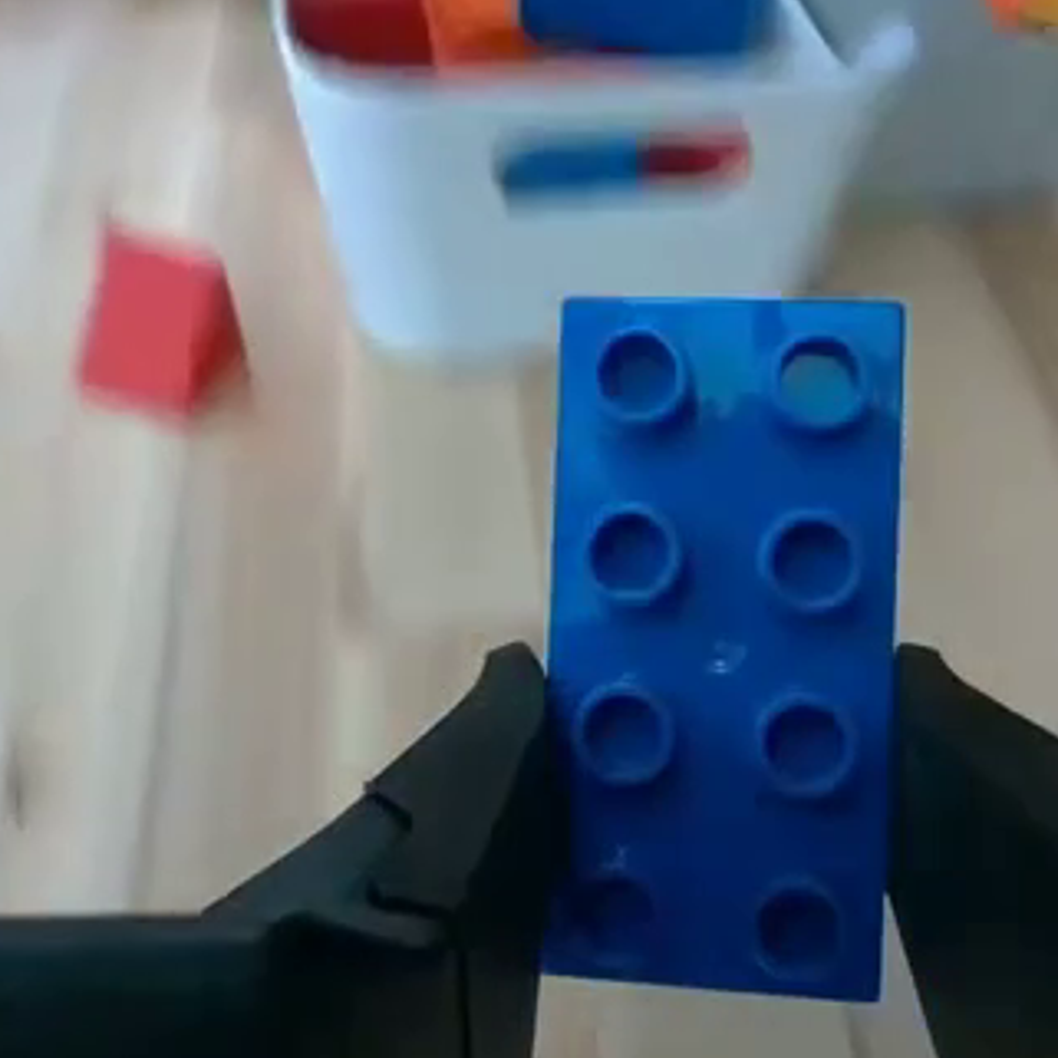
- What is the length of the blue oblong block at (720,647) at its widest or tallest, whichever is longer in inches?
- 2.4 inches
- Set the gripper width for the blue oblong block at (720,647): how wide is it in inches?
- 1.2 inches
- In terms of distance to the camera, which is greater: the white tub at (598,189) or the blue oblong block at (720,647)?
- The white tub
